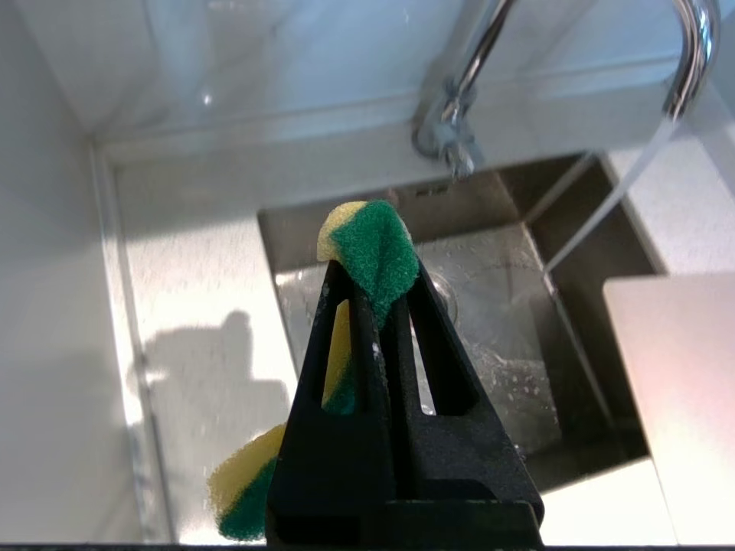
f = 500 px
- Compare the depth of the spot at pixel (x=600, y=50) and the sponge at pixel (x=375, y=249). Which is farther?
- the spot at pixel (x=600, y=50)
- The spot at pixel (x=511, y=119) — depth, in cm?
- 75.6 cm
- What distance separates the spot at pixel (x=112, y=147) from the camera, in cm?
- 55.5 cm
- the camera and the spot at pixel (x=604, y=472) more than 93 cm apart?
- nope
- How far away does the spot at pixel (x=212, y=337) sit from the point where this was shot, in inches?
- 21.6 in
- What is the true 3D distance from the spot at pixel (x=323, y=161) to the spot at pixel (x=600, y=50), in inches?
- 16.5 in
